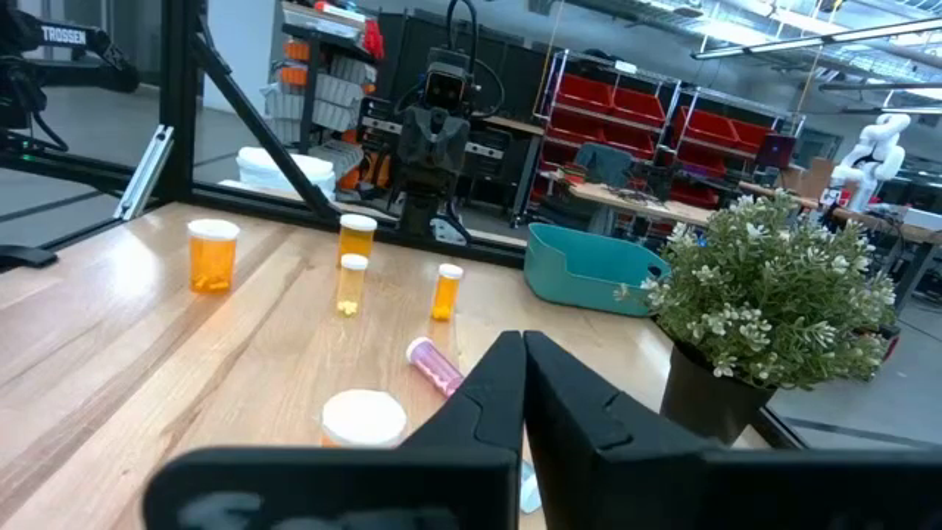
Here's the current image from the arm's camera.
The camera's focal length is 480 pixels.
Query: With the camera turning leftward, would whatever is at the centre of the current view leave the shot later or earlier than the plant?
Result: later
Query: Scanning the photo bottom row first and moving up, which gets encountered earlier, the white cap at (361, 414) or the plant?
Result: the white cap
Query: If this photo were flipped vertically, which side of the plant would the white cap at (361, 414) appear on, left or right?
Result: left
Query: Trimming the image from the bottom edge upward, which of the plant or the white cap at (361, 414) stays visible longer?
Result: the plant
